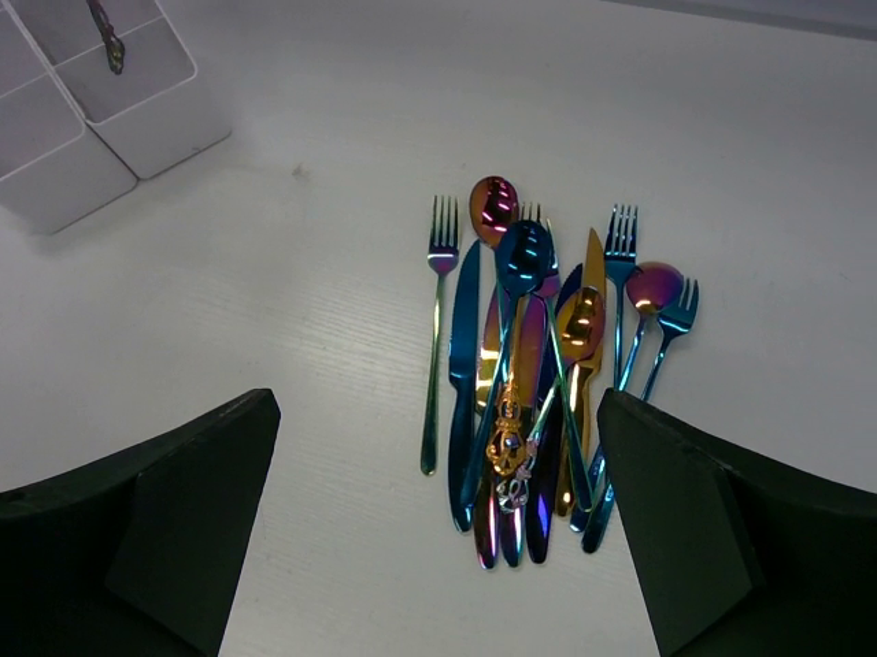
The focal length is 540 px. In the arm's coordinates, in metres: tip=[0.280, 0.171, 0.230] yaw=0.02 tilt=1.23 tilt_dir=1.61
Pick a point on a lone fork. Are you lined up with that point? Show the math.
Lone fork: pixel (436, 329)
Spot straight below the gripper: (463, 480)
Error right in the picture ~ -0.017 m
Error up in the picture ~ 0.109 m
Picture right, in the arm's axes = (cos(yaw), sin(yaw)) = (cos(0.02), sin(0.02)) = (1.000, 0.020)
Picture up, in the arm's axes = (-sin(yaw), cos(yaw)) = (-0.020, 1.000)
Move = error right * picture right + error up * picture up = -0.017 * (1.000, 0.020) + 0.109 * (-0.020, 1.000) = (-0.019, 0.109) m
New position = tip + move = (0.280, 0.171) + (-0.019, 0.109) = (0.261, 0.280) m
Length of the move = sqrt((-0.019)**2 + 0.109**2) = 0.111 m
Lined up (within 0.02 m)? 0.111 >= 0.02, so no
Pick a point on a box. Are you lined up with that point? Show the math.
Box: pixel (103, 117)
Spot straight below the gripper: (463, 480)
Error right in the picture ~ -0.291 m
Error up in the picture ~ 0.292 m
Picture right, in the arm's axes = (cos(yaw), sin(yaw)) = (cos(0.02), sin(0.02)) = (1.000, 0.020)
Picture up, in the arm's axes = (-sin(yaw), cos(yaw)) = (-0.020, 1.000)
Move = error right * picture right + error up * picture up = -0.291 * (1.000, 0.020) + 0.292 * (-0.020, 1.000) = (-0.297, 0.286) m
New position = tip + move = (0.280, 0.171) + (-0.297, 0.286) = (-0.017, 0.457) m
Length of the move = sqrt((-0.297)**2 + 0.286**2) = 0.412 m
Lined up (within 0.02 m)? 0.412 >= 0.02, so no
